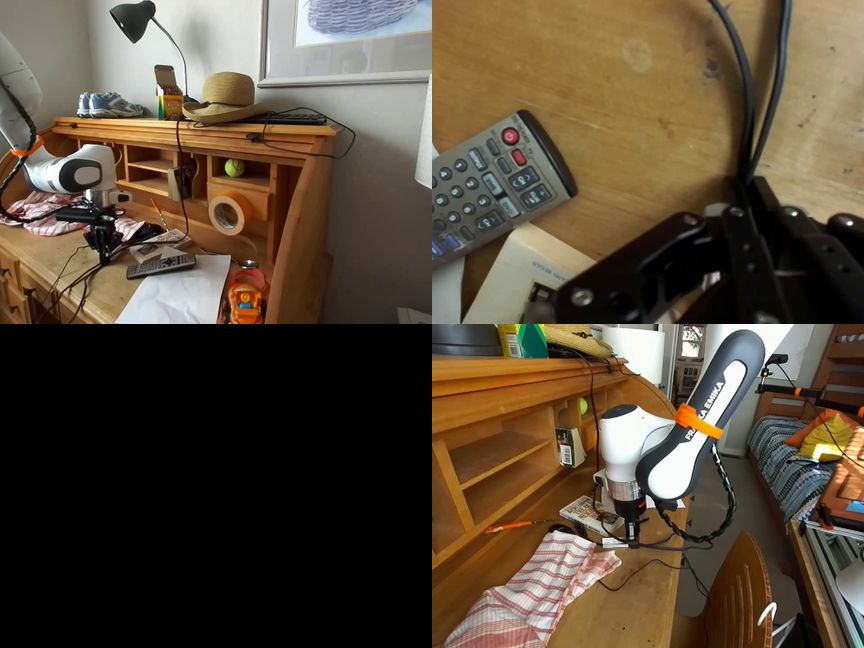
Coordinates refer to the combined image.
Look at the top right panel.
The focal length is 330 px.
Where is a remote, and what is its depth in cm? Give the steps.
Position in the image: (474, 194)
Endpoints: (440, 155), (488, 242)
Span in the image = sqrt((488 - 440)**2 + (242 - 155)**2) = 99 px
Real span ~ 5.0 cm
Depth = focal length * real span / span in the image = 330 * 5.0 / 99 = 16.7 cm
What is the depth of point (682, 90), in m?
0.16
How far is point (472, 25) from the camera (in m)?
0.16
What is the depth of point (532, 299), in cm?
17.6
